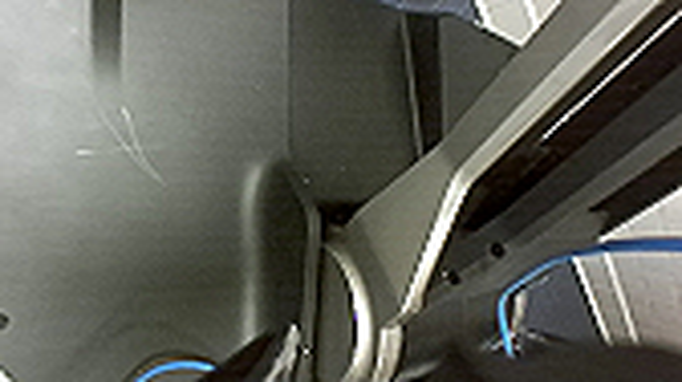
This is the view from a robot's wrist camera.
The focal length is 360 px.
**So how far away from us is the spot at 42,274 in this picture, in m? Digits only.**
0.208

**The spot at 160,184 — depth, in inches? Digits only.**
9.6

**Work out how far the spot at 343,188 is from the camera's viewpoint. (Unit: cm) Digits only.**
36.1

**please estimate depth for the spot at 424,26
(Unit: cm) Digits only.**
42.1

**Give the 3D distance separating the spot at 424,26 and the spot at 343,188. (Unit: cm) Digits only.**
22.2

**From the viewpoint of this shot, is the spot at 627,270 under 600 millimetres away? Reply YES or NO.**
NO.

